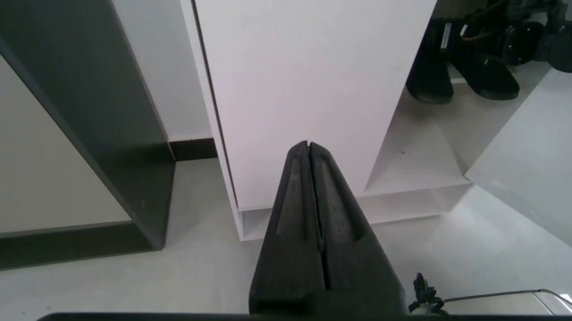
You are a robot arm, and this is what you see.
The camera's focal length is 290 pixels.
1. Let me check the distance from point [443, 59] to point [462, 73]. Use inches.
1.5 in
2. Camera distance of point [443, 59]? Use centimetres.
45.9 cm
